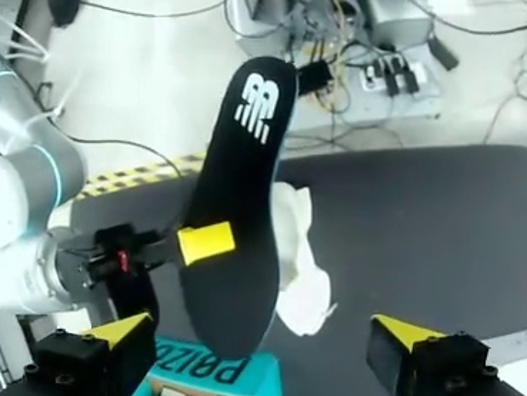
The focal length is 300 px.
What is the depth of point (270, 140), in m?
0.227
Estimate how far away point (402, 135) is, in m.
1.144
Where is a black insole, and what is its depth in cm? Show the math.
Position in the image: (229, 286)
Edges: (189, 202), (270, 210)
Span in the image = √((270 - 189)² + (210 - 202)²) = 81 px
Actual span ≈ 6.6 cm
Distance = focal length × actual span / span in the image = 300 × 6.6 / 81 = 24.4 cm
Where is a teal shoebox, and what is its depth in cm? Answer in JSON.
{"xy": [187, 368], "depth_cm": 55.5}
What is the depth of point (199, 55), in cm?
146.3
